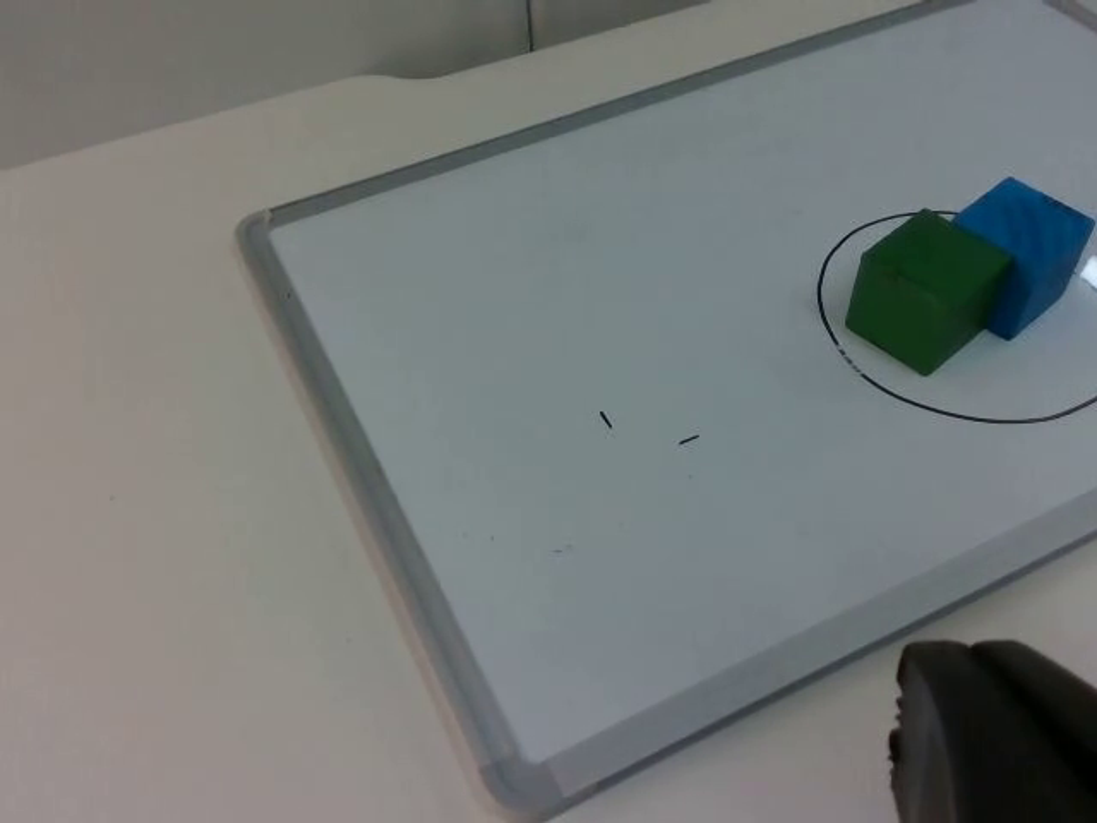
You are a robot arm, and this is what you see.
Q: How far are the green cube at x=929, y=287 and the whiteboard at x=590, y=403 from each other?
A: 16.6 cm
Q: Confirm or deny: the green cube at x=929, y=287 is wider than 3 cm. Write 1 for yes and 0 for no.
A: 1
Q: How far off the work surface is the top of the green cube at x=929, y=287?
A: 5.5 cm
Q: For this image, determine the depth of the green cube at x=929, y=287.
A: 48.5 cm
